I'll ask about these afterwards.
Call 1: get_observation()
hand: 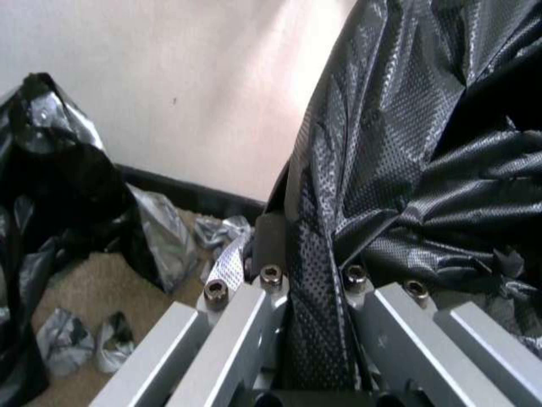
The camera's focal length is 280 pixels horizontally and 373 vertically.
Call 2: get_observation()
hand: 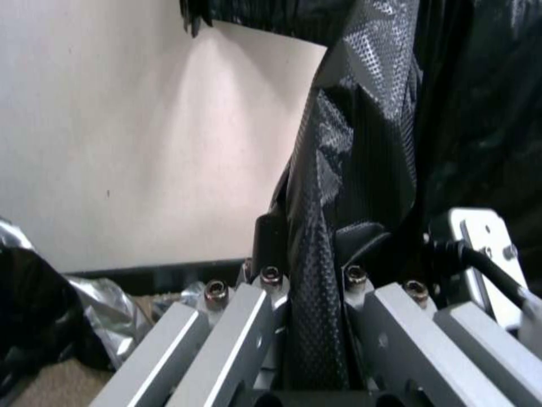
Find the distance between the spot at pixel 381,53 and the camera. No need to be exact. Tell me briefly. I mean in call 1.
Roughly 117 millimetres from the viewpoint.
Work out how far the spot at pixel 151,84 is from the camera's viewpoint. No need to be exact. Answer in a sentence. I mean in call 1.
Its depth is about 378 millimetres.
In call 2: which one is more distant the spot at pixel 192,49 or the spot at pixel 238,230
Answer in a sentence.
I think the spot at pixel 238,230.
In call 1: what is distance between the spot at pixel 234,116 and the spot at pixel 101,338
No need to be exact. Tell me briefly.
About 290 millimetres, straight-line.
